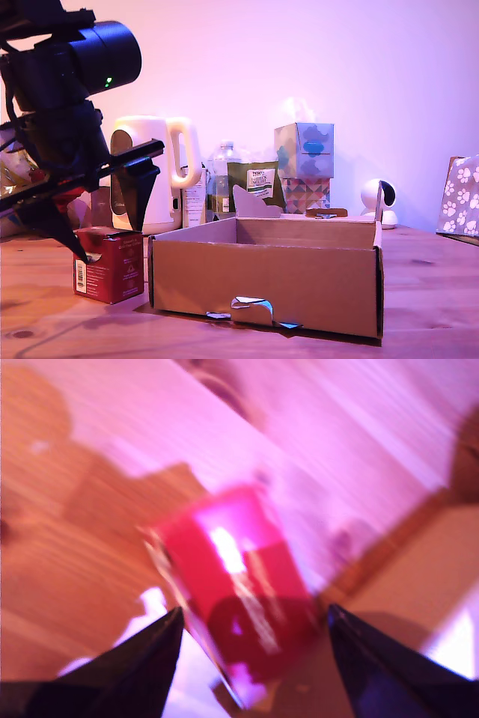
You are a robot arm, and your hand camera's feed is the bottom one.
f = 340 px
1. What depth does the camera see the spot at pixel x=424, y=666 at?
approximately 8.1 cm
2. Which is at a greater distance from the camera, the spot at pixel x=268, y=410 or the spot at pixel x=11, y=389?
the spot at pixel x=268, y=410
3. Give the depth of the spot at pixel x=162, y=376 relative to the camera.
approximately 15.7 cm
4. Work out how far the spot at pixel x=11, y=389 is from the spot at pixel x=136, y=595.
approximately 10.0 cm
